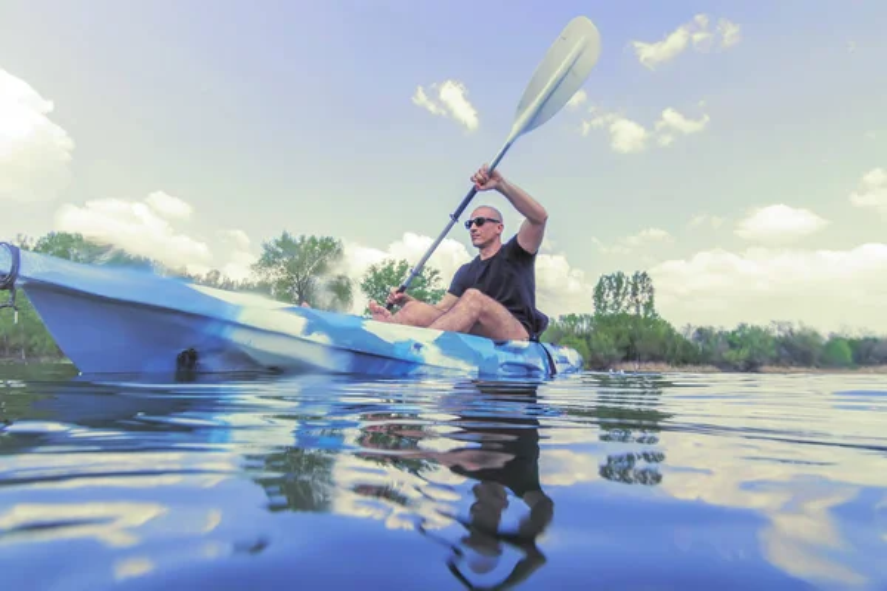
The physical width of the paddle located at (x=538, y=102) comes out to 0.17 m.
The segment joining the kayak hull located at (x=249, y=331) and the paddle located at (x=538, y=102) has a length of 1.70 m.
When the kayak hull located at (x=249, y=331) and the paddle located at (x=538, y=102) are compared by distance to the camera, the closer is the kayak hull.
